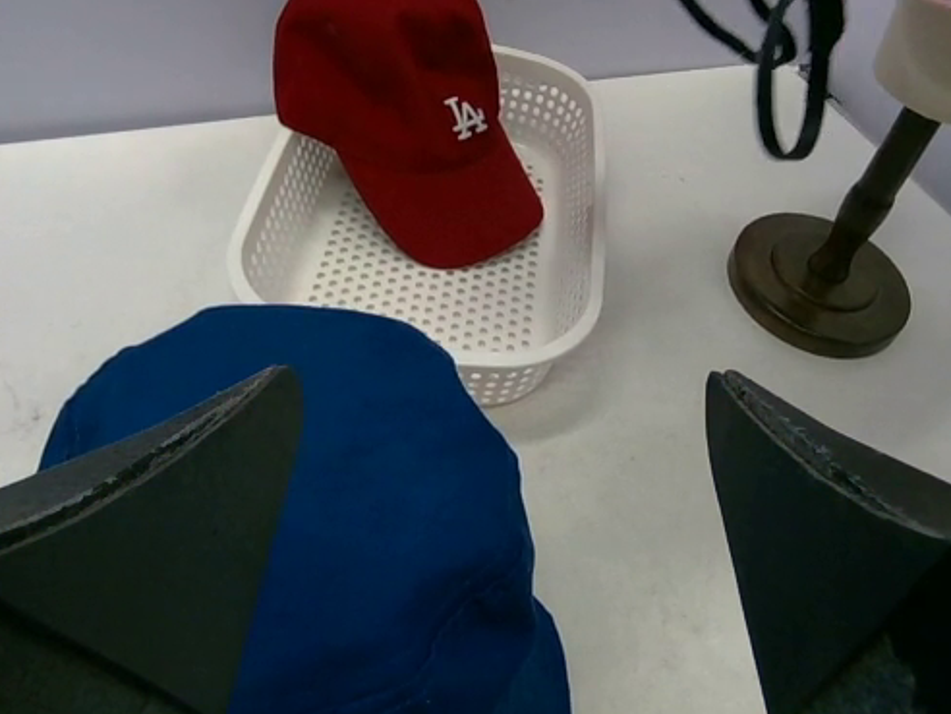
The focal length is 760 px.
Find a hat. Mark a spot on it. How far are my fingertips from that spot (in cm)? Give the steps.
Where the fingertips would meet: at (506, 382), depth ≈ 14.9 cm
Hat: at (383, 53), depth ≈ 53.2 cm
Forward = object depth - fingertip depth = 53.2 - 14.9 = 38.3 cm
Right of the fingertips ≈ -9.9 cm
Down from the fingertips ≈ -18.7 cm
Distance = √(forward² + right² + down²) = √(38.3² + (-9.9)² + (-18.7)²) = 43.8 cm
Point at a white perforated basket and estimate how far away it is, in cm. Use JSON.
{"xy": [511, 314], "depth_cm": 58.2}
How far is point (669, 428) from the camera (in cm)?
53.8
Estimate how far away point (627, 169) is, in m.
0.734
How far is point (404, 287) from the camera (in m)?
0.583
